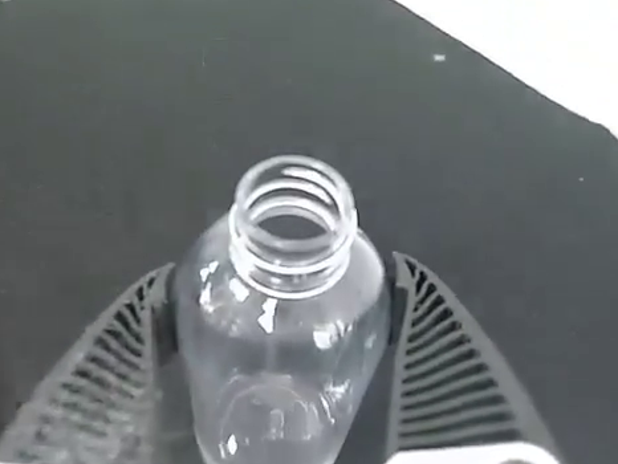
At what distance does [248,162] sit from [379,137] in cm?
7.1

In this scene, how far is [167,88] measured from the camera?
0.32m

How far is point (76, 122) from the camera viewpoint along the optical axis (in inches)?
11.48

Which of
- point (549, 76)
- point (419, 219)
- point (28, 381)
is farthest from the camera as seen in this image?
point (549, 76)

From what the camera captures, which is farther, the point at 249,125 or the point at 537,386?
the point at 249,125

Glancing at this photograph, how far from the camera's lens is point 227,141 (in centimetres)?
29.5

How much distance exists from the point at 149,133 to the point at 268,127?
59 mm

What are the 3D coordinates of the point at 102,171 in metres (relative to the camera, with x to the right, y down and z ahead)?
(-0.094, -0.028, 0.273)

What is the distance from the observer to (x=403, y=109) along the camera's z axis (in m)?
0.32

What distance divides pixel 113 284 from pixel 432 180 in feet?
0.51

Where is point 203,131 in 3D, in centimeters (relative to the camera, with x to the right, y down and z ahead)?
(-5.3, -5.0, 29.7)

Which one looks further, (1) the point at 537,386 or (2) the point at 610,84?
(2) the point at 610,84

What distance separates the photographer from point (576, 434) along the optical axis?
8.67 inches

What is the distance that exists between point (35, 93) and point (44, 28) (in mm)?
58

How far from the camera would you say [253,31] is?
35.5 centimetres

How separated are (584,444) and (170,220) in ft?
0.59

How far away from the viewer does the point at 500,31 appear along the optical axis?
0.37 metres

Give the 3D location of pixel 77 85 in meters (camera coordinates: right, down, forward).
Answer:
(-0.120, -0.076, 0.309)

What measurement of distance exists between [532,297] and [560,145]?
105 millimetres

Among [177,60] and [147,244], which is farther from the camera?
[177,60]

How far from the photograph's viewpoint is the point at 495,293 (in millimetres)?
255

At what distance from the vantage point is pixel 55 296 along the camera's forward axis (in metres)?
0.23

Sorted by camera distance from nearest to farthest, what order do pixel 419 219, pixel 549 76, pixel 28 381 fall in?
pixel 28 381 < pixel 419 219 < pixel 549 76
